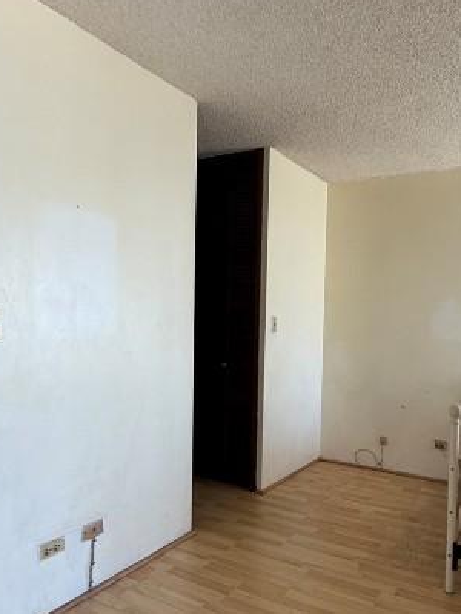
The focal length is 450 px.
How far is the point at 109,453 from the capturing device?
2169 mm

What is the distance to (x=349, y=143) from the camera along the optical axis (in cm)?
308

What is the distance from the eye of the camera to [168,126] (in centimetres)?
250

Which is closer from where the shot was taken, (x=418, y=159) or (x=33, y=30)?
(x=33, y=30)

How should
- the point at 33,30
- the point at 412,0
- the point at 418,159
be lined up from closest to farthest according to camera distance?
the point at 412,0, the point at 33,30, the point at 418,159

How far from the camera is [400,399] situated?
3.56 m

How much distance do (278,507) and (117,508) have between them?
49.1 inches

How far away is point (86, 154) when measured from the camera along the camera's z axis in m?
2.11

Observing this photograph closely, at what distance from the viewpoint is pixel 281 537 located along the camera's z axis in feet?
8.32

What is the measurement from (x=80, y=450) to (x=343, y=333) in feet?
8.35

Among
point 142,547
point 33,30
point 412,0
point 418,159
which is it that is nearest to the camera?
point 412,0

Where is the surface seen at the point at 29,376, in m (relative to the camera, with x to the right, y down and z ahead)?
(-0.76, 0.29, 1.88)

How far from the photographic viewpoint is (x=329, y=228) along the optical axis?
406 cm

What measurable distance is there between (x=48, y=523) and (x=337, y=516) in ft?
5.82

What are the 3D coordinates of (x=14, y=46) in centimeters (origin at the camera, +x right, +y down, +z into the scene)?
(-76, -93, 190)

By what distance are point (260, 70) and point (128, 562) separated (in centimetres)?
251

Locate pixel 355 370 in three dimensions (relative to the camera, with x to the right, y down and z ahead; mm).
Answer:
(1136, 585, 3820)

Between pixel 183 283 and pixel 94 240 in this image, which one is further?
pixel 183 283

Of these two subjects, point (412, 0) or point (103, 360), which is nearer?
point (412, 0)

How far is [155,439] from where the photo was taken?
2.40m

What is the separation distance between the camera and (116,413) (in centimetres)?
220

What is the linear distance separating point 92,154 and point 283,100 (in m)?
1.09

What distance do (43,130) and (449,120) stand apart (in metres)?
2.14
